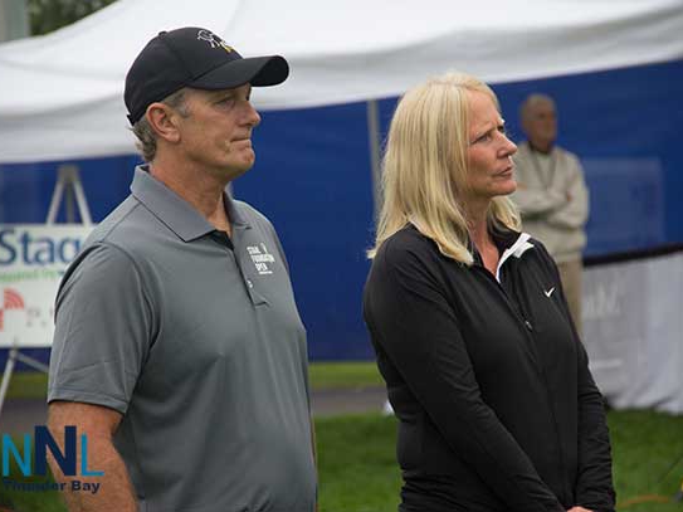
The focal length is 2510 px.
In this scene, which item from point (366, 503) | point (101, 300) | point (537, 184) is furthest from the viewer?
point (537, 184)

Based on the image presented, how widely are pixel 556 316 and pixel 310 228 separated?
50.2 feet

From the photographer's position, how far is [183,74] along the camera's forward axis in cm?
486

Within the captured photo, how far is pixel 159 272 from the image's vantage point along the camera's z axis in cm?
454

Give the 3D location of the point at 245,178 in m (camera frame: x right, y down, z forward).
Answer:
(-0.76, -0.62, 19.86)

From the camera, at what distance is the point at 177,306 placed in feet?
14.9

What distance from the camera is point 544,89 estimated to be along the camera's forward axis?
1915 cm

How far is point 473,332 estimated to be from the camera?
5.43 m

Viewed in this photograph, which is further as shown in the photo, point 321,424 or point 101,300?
point 321,424

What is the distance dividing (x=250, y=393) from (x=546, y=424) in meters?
1.05

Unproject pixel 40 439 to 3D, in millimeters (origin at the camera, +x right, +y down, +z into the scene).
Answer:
(-573, 350, 4786)

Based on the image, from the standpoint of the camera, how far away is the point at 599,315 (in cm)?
1779

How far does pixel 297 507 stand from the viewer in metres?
4.85

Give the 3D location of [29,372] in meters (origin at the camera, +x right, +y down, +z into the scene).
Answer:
(-2.47, 0.93, 19.90)

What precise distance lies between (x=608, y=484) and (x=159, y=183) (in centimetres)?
138

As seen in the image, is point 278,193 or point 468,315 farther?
point 278,193

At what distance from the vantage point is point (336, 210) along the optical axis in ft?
69.2

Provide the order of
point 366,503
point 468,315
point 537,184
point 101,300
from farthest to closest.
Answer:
point 537,184, point 366,503, point 468,315, point 101,300

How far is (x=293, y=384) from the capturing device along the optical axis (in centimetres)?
494

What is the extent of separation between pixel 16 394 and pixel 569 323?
46.3 feet

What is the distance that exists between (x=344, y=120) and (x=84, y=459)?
16.5 meters

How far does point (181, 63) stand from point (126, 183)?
1501 centimetres

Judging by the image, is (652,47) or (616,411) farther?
(616,411)
